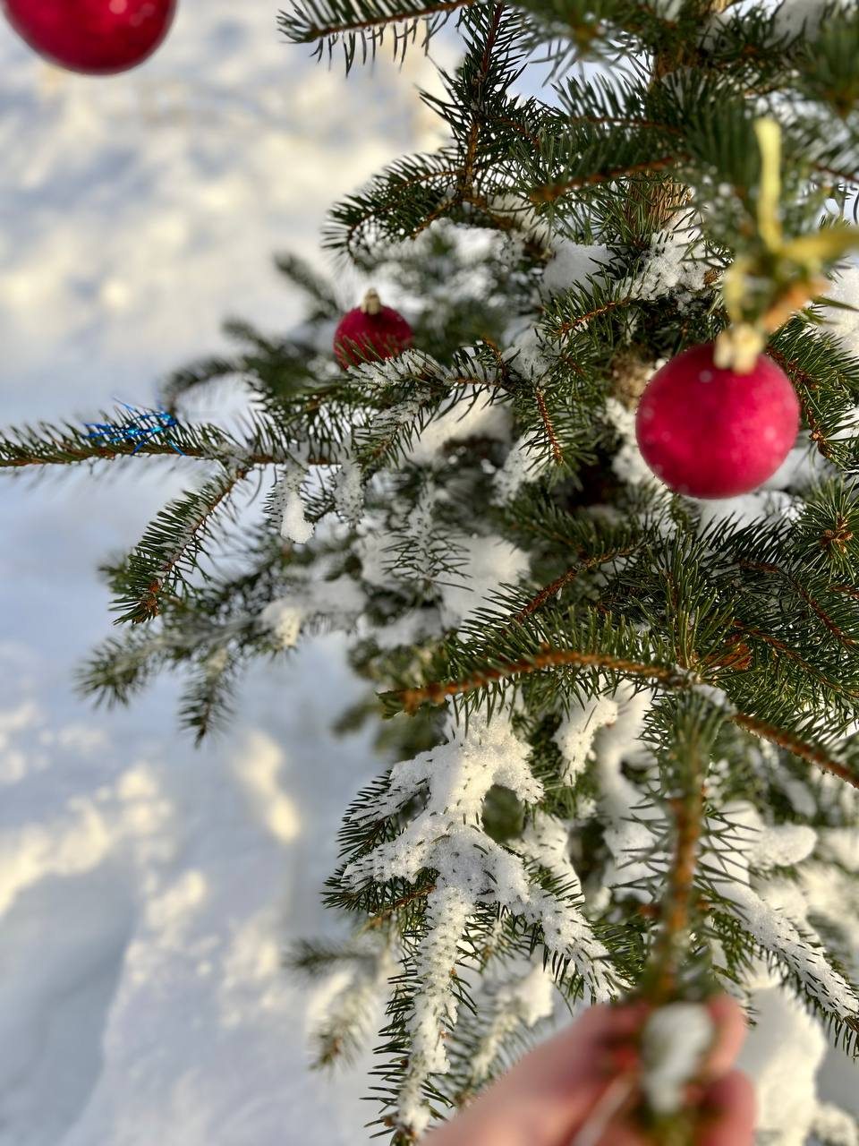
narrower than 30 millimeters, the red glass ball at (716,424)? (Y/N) N
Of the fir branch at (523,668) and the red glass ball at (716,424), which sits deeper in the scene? the fir branch
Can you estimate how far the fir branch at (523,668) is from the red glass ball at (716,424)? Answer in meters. approximately 0.124 meters
